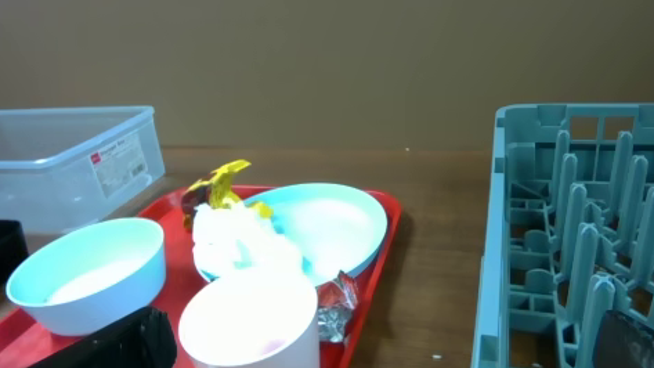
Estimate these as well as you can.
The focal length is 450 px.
(1) am i left of the bowl @ (94, 276)
Solution: nope
(2) how far is the bowl @ (94, 276) in front of gripper along the direction its pointing
Solution: 10.3 in
